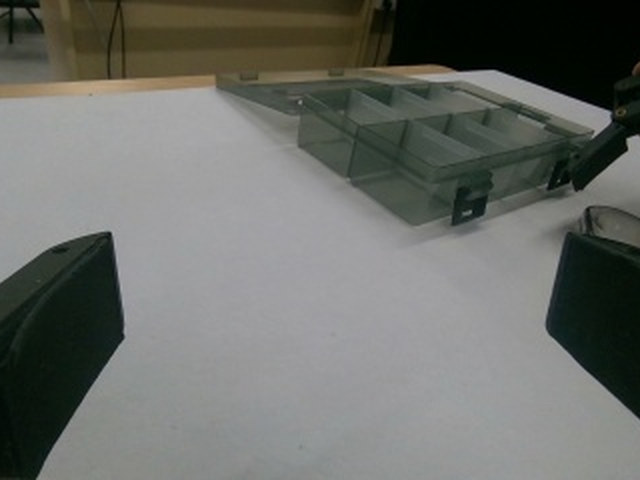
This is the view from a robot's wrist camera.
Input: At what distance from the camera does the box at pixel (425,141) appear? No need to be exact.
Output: 30 cm
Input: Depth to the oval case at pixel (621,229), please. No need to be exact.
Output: 28 cm
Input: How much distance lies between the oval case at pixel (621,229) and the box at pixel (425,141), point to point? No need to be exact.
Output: 13 cm
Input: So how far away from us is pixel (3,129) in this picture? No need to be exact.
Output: 28 cm
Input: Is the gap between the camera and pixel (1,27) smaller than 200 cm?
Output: No
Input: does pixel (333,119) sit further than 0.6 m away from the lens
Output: No
